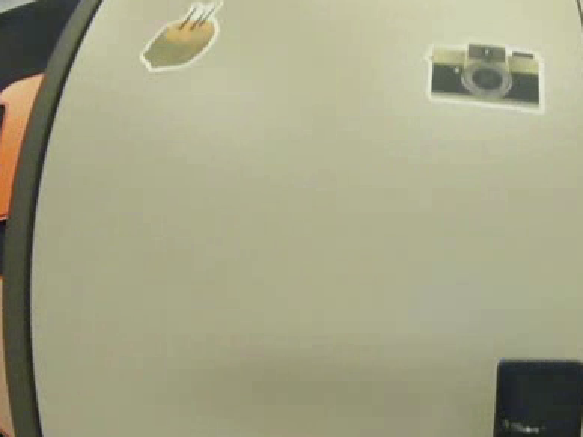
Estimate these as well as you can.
<question>Depth of the shoe cabinet near [348, 300] from the viewer? (in centimeters) Just the number.</question>
<answer>23.9</answer>
<question>Depth of the surface at [286, 145] from the viewer? (in centimeters) Just the number.</question>
<answer>26.0</answer>
<question>Depth of the surface at [187, 261] from the viewer? (in centimeters) Just the number.</question>
<answer>25.7</answer>
